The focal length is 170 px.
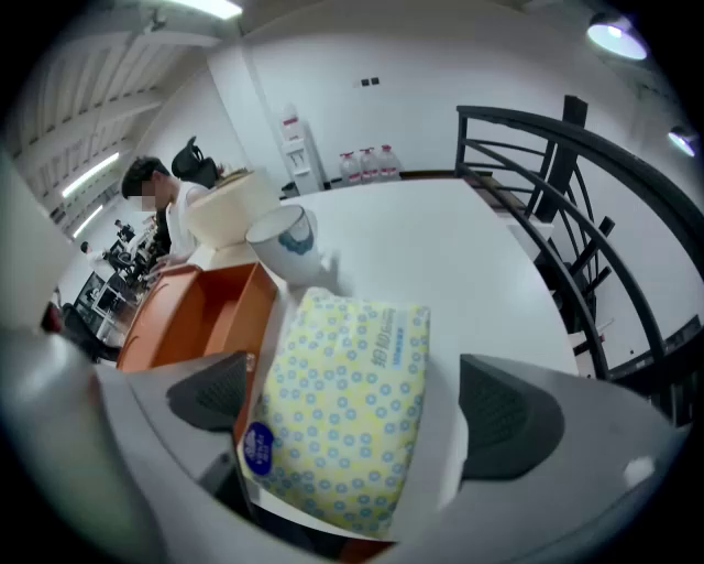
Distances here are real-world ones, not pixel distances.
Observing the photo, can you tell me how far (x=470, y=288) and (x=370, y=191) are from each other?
0.33 m

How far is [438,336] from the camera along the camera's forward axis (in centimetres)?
15.0

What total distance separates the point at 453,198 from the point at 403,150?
7.976 feet

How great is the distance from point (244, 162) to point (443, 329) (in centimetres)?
329.5

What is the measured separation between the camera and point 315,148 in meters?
2.04

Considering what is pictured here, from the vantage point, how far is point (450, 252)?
21.5 centimetres

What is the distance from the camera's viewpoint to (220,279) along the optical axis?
212 millimetres

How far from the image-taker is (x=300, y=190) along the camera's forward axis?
89.40 inches

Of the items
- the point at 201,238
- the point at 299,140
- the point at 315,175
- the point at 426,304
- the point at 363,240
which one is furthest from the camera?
the point at 315,175

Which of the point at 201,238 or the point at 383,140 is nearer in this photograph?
the point at 201,238

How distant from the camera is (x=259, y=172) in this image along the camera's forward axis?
285mm

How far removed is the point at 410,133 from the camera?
1.80m

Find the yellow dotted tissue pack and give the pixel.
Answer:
(348, 386)

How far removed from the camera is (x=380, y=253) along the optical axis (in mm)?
240

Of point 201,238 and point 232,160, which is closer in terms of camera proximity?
point 201,238

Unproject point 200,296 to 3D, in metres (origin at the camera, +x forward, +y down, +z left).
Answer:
(0.211, 0.028, 0.243)

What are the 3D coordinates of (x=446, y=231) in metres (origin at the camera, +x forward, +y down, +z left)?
(0.244, -0.077, -0.152)

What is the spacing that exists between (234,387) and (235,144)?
3.31 m
